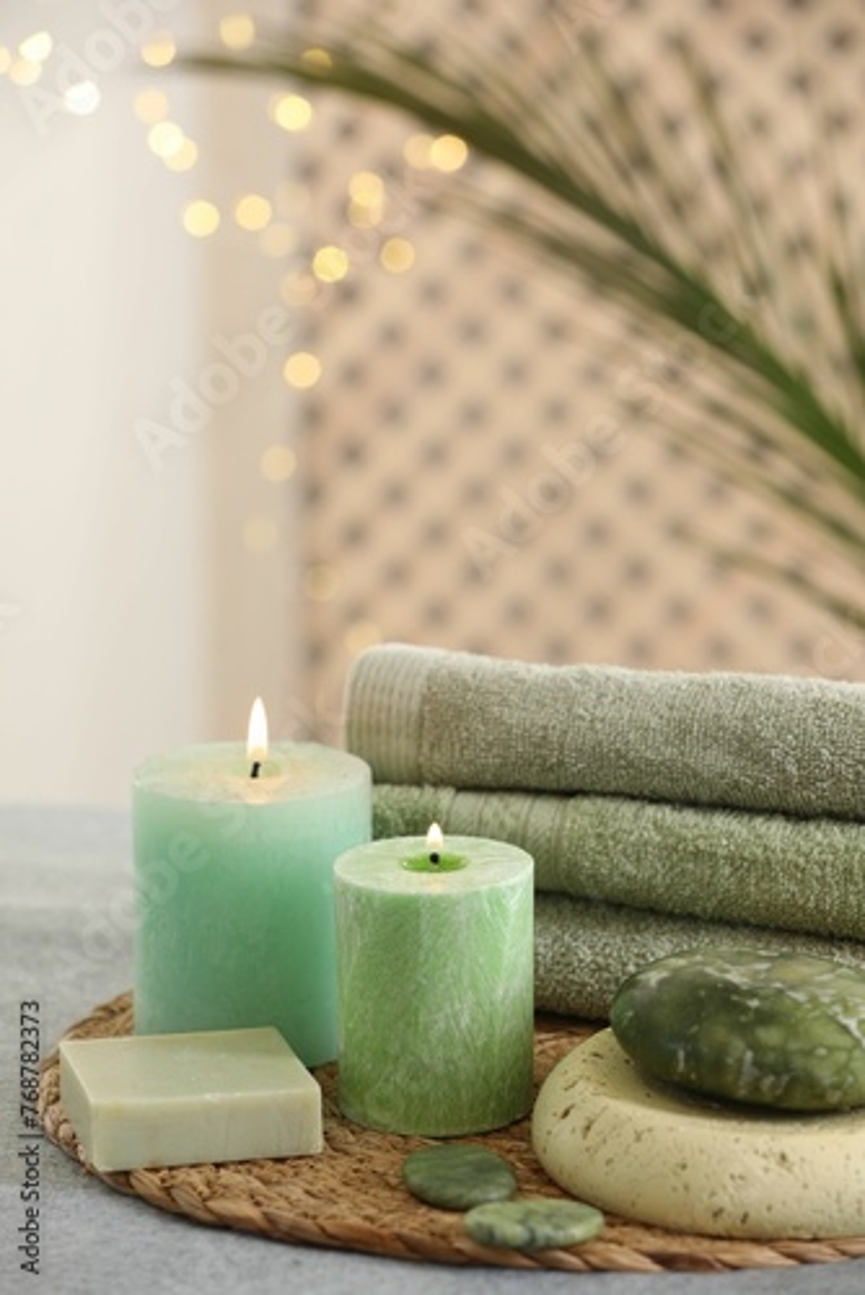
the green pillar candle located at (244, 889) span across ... 61mm
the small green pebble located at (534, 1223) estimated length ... 36mm
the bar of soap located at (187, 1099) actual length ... 74mm
